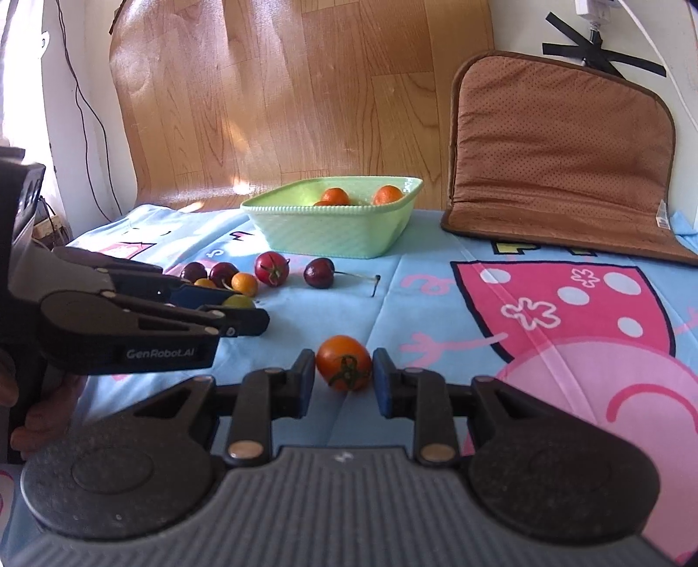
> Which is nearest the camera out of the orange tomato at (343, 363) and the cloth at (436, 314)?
orange tomato
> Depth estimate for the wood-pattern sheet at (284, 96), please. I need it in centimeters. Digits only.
45.2
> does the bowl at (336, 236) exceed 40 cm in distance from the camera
no
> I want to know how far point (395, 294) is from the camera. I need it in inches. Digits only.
9.5
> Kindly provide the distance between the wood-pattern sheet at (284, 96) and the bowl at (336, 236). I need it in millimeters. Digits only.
307
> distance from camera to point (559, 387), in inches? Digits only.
5.5
